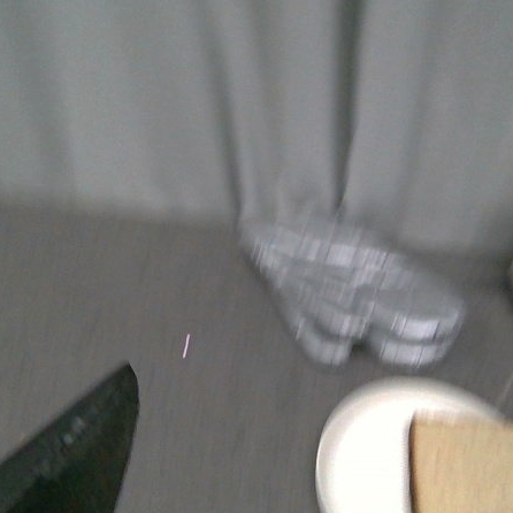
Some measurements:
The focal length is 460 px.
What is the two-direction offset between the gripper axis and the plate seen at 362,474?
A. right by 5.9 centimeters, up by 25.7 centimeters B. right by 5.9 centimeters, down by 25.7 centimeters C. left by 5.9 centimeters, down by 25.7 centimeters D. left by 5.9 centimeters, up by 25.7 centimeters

B

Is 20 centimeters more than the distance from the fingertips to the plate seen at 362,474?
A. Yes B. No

B

